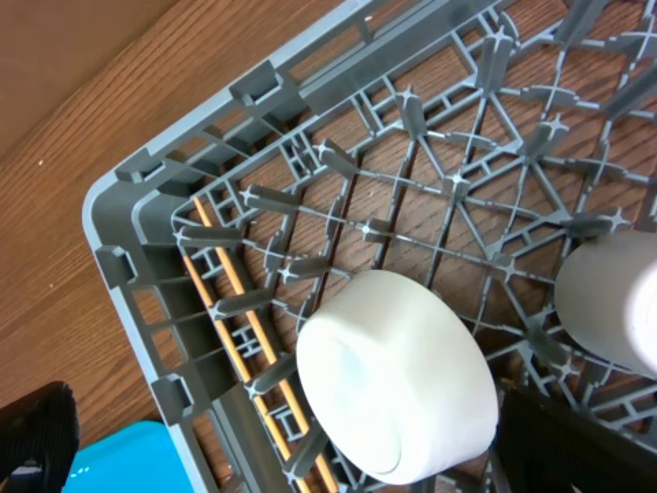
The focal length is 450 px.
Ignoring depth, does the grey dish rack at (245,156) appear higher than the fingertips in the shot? yes
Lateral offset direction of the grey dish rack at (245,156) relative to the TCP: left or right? left
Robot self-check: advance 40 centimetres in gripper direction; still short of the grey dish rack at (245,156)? no
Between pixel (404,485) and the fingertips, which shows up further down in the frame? pixel (404,485)
